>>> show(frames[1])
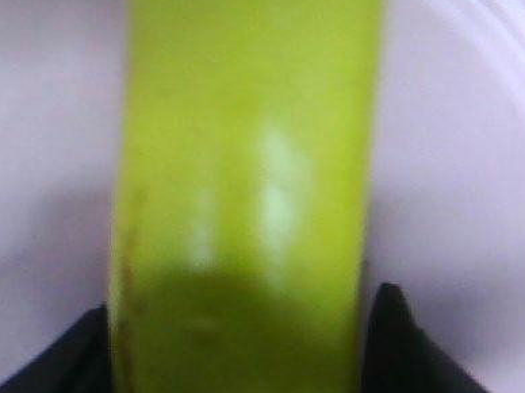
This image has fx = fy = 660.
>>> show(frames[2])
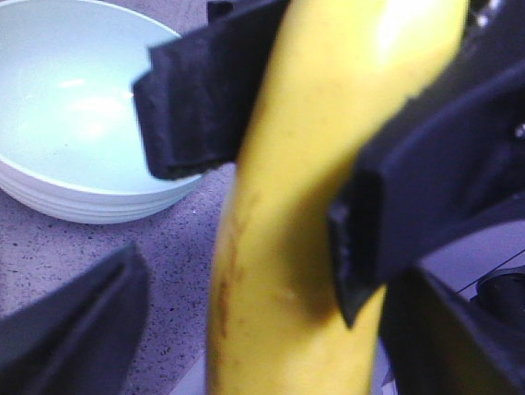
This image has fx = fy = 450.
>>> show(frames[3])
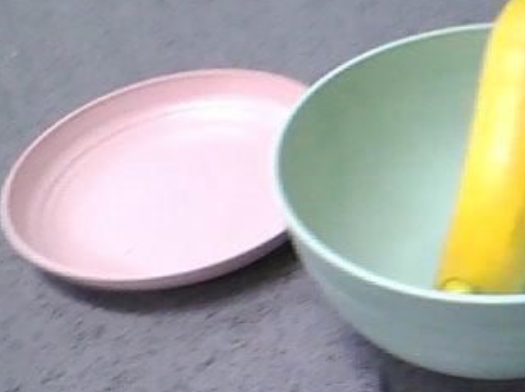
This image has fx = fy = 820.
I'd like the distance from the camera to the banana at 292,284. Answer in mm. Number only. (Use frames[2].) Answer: 82
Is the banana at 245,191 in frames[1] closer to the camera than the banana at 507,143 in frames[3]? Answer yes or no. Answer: Yes
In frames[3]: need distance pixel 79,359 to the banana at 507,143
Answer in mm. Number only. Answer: 232
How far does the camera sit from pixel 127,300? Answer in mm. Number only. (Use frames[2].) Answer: 100
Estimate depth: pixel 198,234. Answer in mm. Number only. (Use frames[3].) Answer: 472
